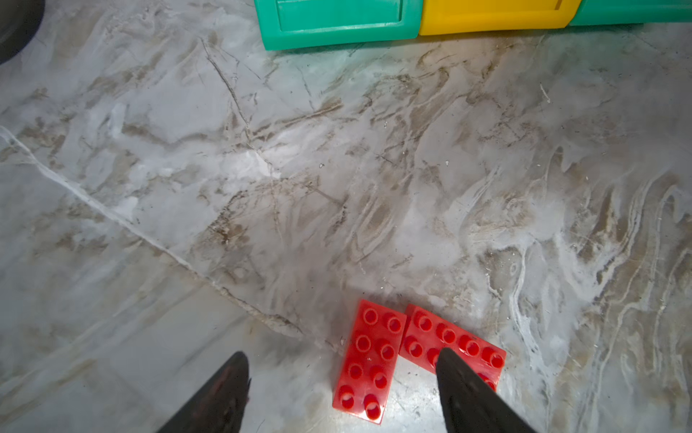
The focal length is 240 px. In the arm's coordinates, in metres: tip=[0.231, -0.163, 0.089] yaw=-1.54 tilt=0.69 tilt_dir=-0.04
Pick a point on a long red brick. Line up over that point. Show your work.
Long red brick: pixel (368, 361)
Going straight down, the gripper lands at: (336, 326)
Offset right in the picture ≈ 0.020 m
Offset up in the picture ≈ -0.018 m
Picture right, in the arm's axes = (cos(yaw), sin(yaw)) = (cos(-1.54), sin(-1.54)) = (0.031, -1.000)
Picture up, in the arm's axes = (-sin(yaw), cos(yaw)) = (1.000, 0.031)
Move = offset right × picture right + offset up × picture up = 0.020 × (0.031, -1.000) + (-0.018) × (1.000, 0.031) = (-0.017, -0.021) m
Target = tip + move = (0.231, -0.163) + (-0.017, -0.021) = (0.214, -0.184) m
Distance to move = √((-0.017)² + (-0.021)²) = 0.027 m
Lined up already (within 0.02 m)? 0.027 ≥ 0.02, so no
